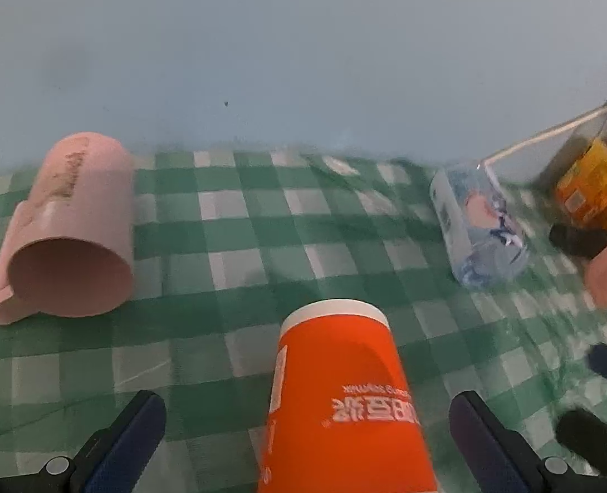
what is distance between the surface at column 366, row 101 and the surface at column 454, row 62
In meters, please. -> I get 0.099 meters.
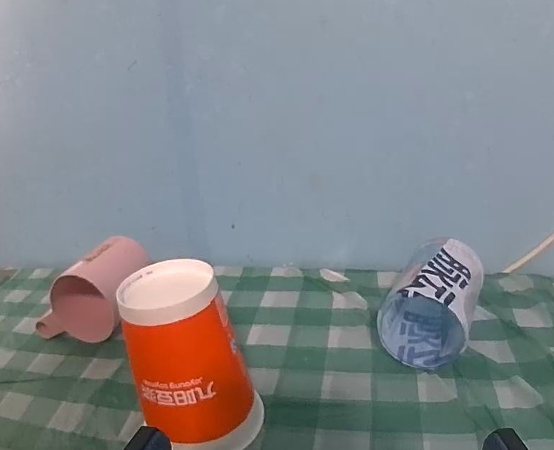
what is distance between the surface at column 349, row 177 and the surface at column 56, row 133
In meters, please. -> I get 0.357 meters.
